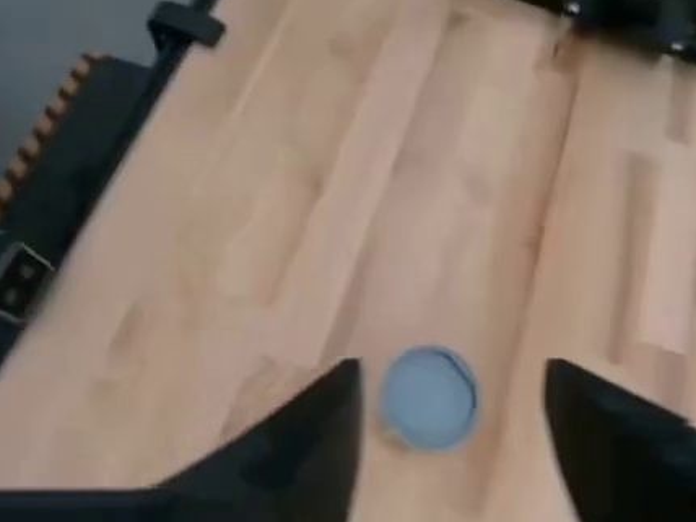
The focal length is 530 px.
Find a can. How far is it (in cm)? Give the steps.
Position in the image: (430, 395)
Edges: (429, 347), (429, 451)
Size in the image = 451 − 347 = 104 px
Real size ≈ 6.4 cm
Depth = focal length × real size / size in the image = 530 × 6.4 / 104 = 32.6 cm
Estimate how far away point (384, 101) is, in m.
0.459
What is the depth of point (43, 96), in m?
1.280
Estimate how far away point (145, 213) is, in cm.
39.3
